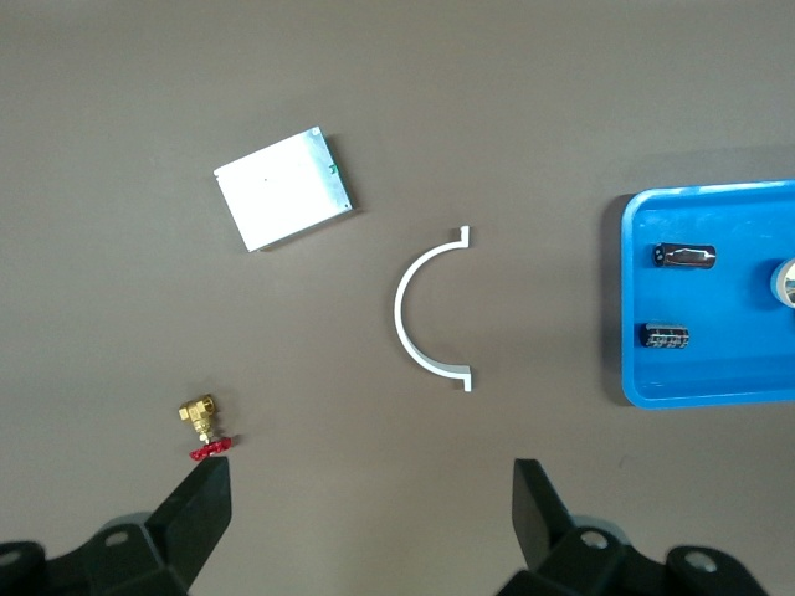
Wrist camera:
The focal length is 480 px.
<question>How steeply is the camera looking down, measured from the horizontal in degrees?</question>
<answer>83°</answer>
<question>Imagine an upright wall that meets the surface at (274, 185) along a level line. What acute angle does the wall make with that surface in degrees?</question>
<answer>89°</answer>
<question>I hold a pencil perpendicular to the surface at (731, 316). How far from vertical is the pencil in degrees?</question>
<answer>1°</answer>
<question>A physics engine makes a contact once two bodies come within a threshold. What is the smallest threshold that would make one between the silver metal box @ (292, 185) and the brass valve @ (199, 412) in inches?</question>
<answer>8 inches</answer>
